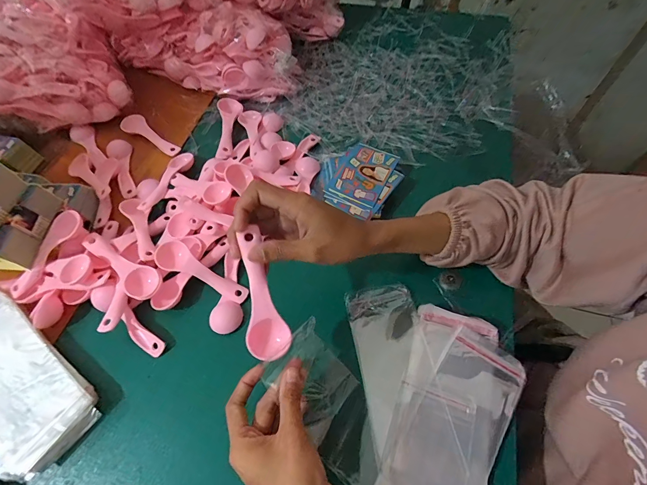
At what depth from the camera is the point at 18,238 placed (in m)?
0.358

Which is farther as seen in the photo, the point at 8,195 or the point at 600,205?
the point at 8,195

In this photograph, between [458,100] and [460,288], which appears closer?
[460,288]

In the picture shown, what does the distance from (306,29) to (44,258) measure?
0.544 m

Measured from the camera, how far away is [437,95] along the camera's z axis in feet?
1.727

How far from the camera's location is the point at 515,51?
92.3 centimetres

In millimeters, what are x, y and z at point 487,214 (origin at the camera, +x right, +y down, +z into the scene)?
(158, -27, 317)

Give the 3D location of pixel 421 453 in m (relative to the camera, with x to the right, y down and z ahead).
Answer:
(0.086, 0.185, 0.289)

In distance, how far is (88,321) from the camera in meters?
0.376

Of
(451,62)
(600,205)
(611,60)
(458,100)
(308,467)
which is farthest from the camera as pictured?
(611,60)

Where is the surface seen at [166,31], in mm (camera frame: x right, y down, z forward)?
(-249, -334, 521)

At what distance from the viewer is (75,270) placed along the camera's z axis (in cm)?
35.9

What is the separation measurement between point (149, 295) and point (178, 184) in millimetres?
156

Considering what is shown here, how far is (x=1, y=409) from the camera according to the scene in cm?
31.3

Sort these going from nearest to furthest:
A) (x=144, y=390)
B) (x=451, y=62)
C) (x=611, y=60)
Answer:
1. (x=144, y=390)
2. (x=451, y=62)
3. (x=611, y=60)

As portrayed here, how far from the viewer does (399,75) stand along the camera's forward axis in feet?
1.806

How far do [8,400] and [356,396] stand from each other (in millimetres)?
333

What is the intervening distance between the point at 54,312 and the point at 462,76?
0.659m

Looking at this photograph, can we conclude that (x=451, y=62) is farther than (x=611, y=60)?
No

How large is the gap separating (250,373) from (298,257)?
4.56 inches

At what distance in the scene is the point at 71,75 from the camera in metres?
0.482

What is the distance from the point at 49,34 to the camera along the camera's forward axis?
503mm

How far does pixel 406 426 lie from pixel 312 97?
48.5cm
